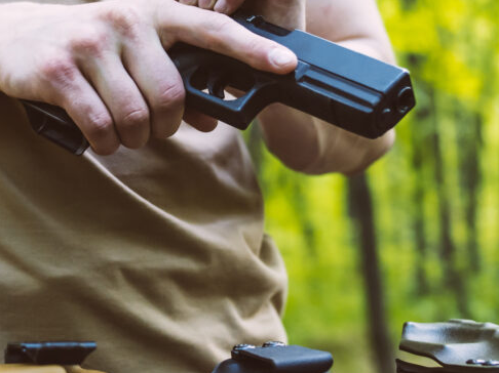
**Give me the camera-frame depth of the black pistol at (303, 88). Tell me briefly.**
Maybe 60.9 cm.

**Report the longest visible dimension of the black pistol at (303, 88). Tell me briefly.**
Maybe 20.4 cm.

